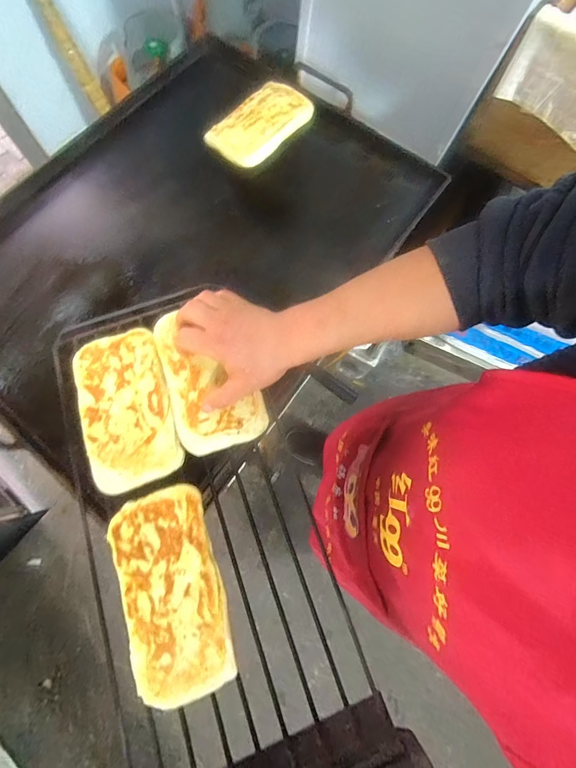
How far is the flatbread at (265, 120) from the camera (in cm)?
56.1
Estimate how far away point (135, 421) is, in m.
0.39
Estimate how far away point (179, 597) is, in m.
0.33
